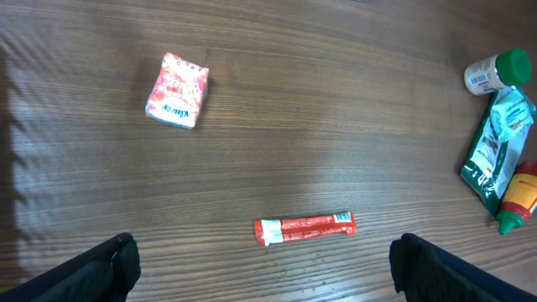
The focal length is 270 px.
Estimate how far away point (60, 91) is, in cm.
28.4
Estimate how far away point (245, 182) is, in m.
0.351
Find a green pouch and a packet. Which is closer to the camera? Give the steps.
Green pouch: at (487, 171), depth ~ 52.4 cm
Packet: at (178, 95), depth ~ 30.3 cm
Depths: 30.3 < 52.4
Closer: packet
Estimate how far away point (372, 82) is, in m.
0.458
